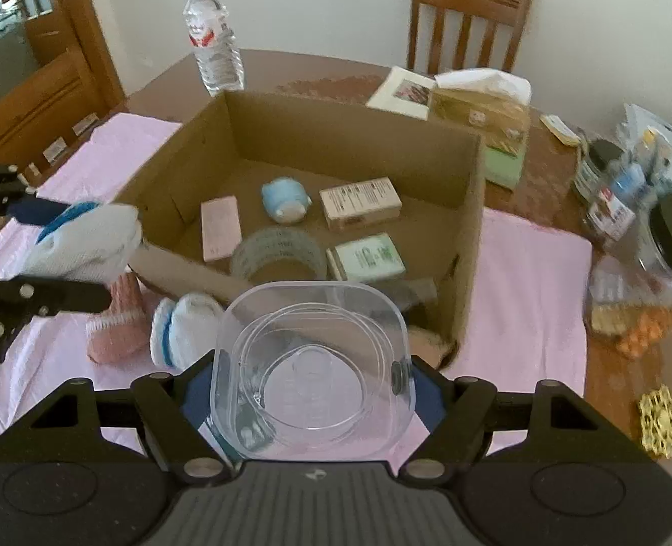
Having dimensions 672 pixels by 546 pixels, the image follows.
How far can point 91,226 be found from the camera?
0.15 metres

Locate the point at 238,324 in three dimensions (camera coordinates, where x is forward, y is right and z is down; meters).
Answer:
(0.140, -0.037, 0.020)

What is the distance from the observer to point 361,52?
125.8 centimetres

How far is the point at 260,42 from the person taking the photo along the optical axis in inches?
54.07

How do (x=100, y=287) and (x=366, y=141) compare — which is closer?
(x=100, y=287)

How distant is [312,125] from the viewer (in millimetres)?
383

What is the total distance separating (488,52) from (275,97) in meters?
1.02

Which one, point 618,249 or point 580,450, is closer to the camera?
point 580,450

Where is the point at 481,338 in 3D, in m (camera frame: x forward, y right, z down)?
(0.324, 0.134, 0.060)

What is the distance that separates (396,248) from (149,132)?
427 millimetres

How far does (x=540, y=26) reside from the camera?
0.89 metres

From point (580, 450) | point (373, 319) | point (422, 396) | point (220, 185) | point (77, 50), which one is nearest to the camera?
point (580, 450)

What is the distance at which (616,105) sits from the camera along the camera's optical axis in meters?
0.93

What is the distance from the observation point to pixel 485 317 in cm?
33.5

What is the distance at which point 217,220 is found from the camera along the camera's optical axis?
36.5 cm

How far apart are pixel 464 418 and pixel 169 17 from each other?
2.02m

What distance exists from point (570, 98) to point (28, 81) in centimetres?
153.8

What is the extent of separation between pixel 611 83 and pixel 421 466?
1413mm

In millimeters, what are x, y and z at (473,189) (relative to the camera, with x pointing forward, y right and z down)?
(314, 123, -74)

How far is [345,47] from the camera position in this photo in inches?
49.77

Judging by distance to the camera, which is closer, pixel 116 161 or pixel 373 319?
pixel 373 319

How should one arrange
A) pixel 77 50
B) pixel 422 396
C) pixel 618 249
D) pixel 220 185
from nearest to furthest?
1. pixel 422 396
2. pixel 618 249
3. pixel 220 185
4. pixel 77 50

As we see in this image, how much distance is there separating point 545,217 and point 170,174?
433 millimetres
